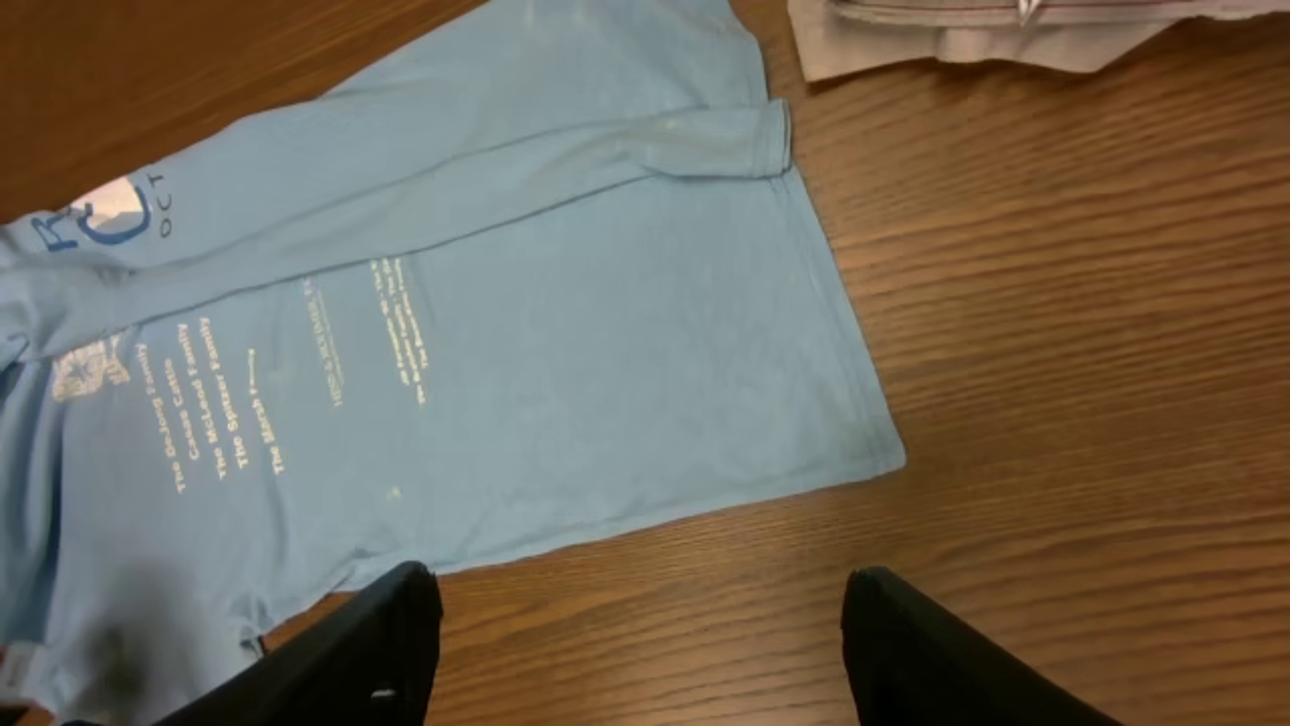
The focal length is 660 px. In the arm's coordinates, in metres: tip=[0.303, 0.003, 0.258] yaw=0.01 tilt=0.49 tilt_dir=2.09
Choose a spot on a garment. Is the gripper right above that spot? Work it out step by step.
Garment: pixel (440, 329)
Spot straight below the gripper: (764, 424)
Gap right in the picture ≈ -0.200 m
Gap up in the picture ≈ 0.051 m
Picture right, in the arm's axes = (cos(yaw), sin(yaw)) = (cos(0.01), sin(0.01)) = (1.000, 0.010)
Picture up, in the arm's axes = (-sin(yaw), cos(yaw)) = (-0.010, 1.000)
Move = gap right × picture right + gap up × picture up = -0.200 × (1.000, 0.010) + 0.051 × (-0.010, 1.000) = (-0.201, 0.049) m
Target = tip + move = (0.303, 0.003) + (-0.201, 0.049) = (0.102, 0.052) m
Distance to move = √((-0.201)² + 0.049²) = 0.207 m
Lined up (within 0.02 m)? 0.207 ≥ 0.02, so no
